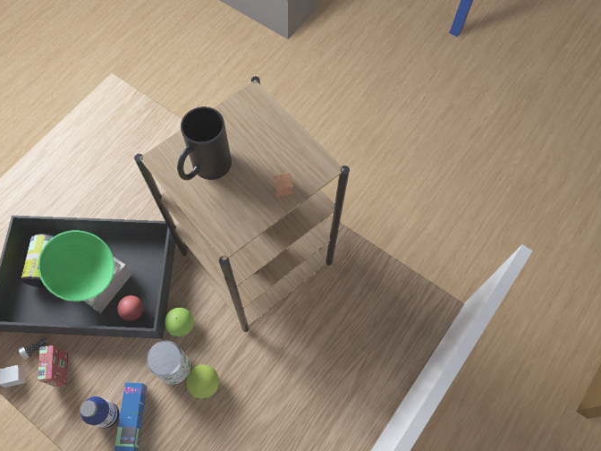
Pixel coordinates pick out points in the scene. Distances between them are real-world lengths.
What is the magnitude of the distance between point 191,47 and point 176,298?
1.75 m

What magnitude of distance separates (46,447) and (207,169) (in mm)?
1586

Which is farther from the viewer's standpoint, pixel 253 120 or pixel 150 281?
pixel 150 281

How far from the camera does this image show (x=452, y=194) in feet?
7.94

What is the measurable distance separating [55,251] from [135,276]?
0.19 m

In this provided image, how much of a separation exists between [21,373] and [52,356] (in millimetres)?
116

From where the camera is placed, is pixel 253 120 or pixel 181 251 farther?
pixel 181 251

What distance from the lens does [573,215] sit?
2.39m

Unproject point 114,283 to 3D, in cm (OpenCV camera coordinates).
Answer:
(-42.5, 13.1, 128.1)

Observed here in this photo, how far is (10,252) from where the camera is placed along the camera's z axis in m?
1.31

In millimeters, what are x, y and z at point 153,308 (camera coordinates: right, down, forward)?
(-342, 192, 1308)

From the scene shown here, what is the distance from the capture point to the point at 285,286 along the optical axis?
1.33 m

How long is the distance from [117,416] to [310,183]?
0.68m

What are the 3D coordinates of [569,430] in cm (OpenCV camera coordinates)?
(95.0, 72.6, 204.6)

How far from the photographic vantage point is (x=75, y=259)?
128.0 cm

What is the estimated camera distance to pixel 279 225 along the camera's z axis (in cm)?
107.1

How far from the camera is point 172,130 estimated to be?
1.51 m

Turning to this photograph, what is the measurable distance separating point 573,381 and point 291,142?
168.6 centimetres

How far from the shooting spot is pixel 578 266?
2.30 m

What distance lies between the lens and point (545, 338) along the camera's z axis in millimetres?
2178
